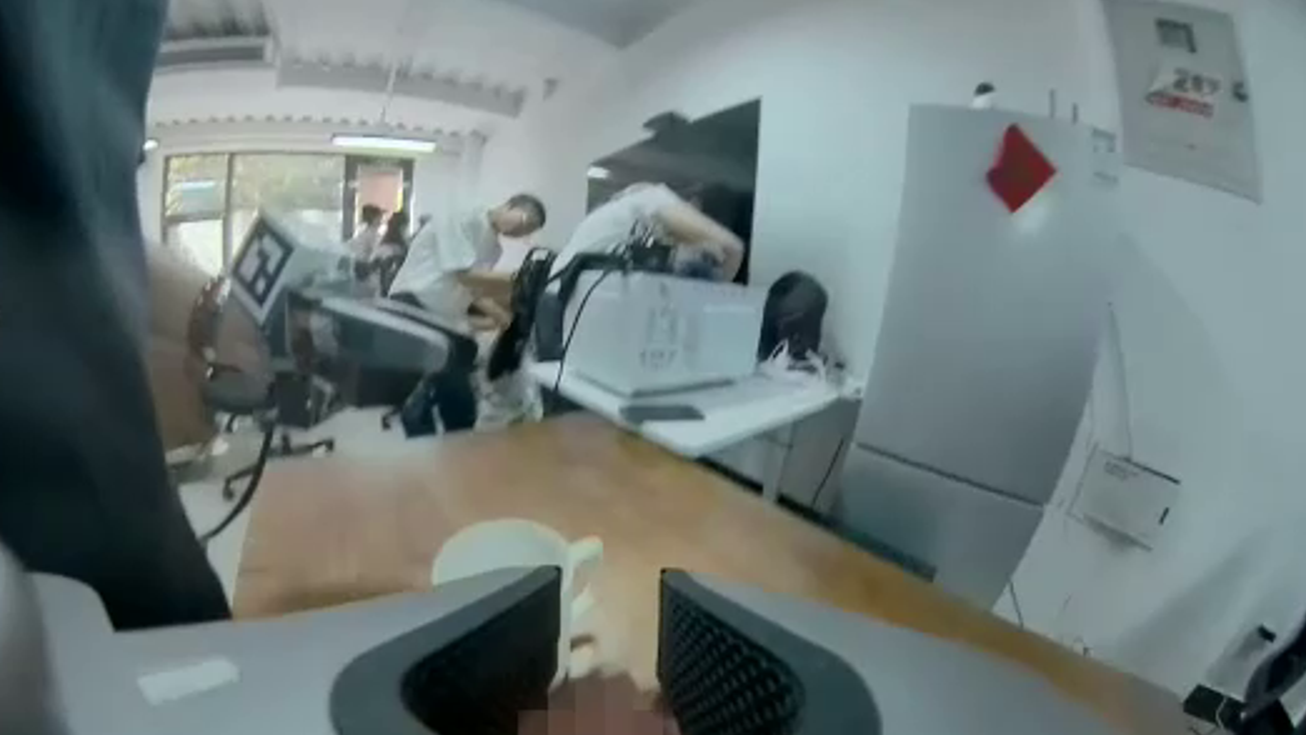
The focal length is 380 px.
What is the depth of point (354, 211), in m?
3.944
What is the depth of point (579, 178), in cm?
289.4
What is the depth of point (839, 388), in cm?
108.3
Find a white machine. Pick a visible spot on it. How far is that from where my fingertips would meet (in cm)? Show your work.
Where the fingertips would meet: pixel (583, 569), depth ~ 10.7 cm
White machine: pixel (644, 333), depth ~ 77.5 cm
Ahead = object depth - fingertip depth = 77.5 - 10.7 = 66.8 cm
Right of the fingertips ~ 8.5 cm
Down from the fingertips ~ -17.4 cm
Distance = sqrt(ahead**2 + right**2 + down**2) = sqrt(66.8**2 + 8.5**2 + (-17.4)**2) = 69.6 cm
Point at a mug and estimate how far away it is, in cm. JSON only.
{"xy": [489, 546], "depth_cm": 25.4}
